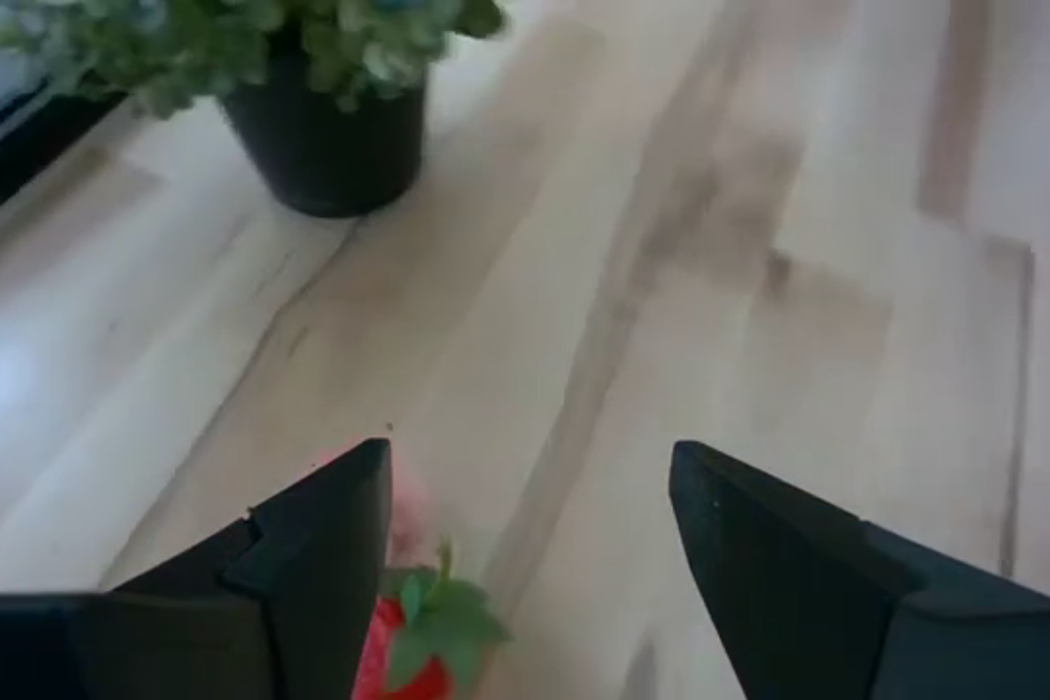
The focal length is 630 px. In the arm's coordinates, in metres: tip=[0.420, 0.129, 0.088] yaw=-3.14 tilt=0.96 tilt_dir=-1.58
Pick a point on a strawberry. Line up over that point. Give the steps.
Strawberry: pixel (413, 638)
Going straight down, the gripper lands at: (511, 589)
Error right in the image ≈ -0.026 m
Error up in the image ≈ -0.014 m
Image right, in the arm's axes = (cos(yaw), sin(yaw)) = (cos(-3.14), sin(-3.14)) = (-1.000, -0.002)
Image up, in the arm's axes = (-sin(yaw), cos(yaw)) = (0.002, -1.000)
Move = error right × image right + error up × image up = -0.026 × (-1.000, -0.002) + (-0.014) × (0.002, -1.000) = (0.026, 0.014) m
Target = tip + move = (0.420, 0.129) + (0.026, 0.014) = (0.446, 0.143) m
Length of the move = √(0.026² + 0.014²) = 0.030 m
Already lined up (within 0.02 m)? 0.030 ≥ 0.02, so no
